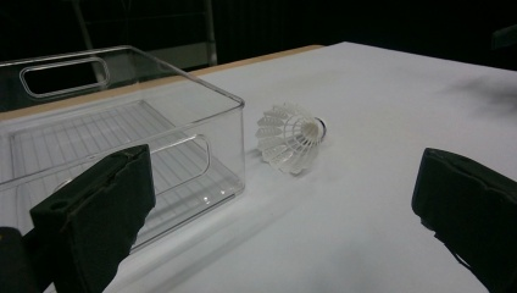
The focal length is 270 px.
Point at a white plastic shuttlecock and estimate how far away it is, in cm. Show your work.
Location: (285, 149)
Opposite edges: (260, 120), (316, 155)
Apparent span = √((316 − 260)² + (155 − 120)²) = 66 px
True span ≈ 6.7 cm
Depth = focal length × true span / apparent span = 270 × 6.7 / 66 = 27.4 cm
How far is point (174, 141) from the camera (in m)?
0.16
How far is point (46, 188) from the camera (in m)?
0.13
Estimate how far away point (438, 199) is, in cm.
7.8
